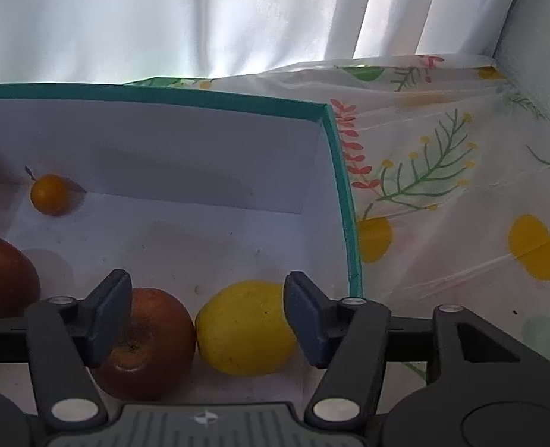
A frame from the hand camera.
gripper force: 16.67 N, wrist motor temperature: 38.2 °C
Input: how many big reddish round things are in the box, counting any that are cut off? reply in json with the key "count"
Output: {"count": 2}
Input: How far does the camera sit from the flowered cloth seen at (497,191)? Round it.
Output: 16 inches
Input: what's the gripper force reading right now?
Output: the gripper force is 16.67 N.
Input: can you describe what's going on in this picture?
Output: a dark gripper is held over a pale box with a teal rim, which has a few round fruit-like things in it: a yellow one, two reddish ones and a tiny orange one. the box sits on a cloth printed with leaves and colourful dots, and there's a pale curtain behind it.
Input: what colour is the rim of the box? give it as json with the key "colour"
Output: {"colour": "teal"}
